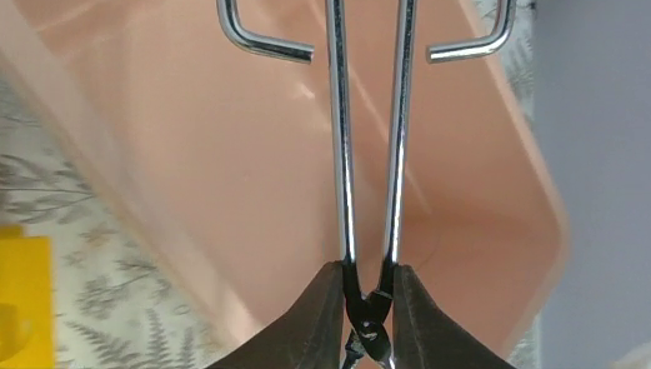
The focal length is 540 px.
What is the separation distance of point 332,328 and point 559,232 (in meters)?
0.260

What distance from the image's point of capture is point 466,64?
0.304m

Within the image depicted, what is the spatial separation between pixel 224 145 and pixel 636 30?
0.472 metres

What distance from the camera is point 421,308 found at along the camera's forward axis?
0.105m

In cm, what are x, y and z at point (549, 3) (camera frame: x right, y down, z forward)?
(27.6, -22.4, 64.6)

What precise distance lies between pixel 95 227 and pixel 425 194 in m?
0.210

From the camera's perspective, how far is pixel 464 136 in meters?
0.330

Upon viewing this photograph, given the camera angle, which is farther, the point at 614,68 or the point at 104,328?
the point at 614,68

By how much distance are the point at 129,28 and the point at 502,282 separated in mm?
281

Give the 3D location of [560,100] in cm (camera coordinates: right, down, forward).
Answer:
(28.3, -10.1, 62.6)

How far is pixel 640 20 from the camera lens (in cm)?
55.5

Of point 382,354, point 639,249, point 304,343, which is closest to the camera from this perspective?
point 304,343

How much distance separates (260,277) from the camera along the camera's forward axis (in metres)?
0.371

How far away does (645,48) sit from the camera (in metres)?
0.548

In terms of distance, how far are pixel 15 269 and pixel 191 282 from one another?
73mm

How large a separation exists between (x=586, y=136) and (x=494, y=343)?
0.377m

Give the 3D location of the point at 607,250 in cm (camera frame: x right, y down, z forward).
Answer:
(31.2, 7.3, 56.2)

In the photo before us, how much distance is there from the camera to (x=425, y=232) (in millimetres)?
394

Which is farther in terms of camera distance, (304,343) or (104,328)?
(104,328)

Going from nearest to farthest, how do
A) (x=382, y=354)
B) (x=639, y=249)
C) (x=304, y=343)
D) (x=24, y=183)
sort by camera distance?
(x=304, y=343), (x=382, y=354), (x=24, y=183), (x=639, y=249)

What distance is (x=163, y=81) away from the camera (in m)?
0.341

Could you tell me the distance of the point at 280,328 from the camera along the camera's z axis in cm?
9.6

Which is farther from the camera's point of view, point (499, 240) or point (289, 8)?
point (289, 8)
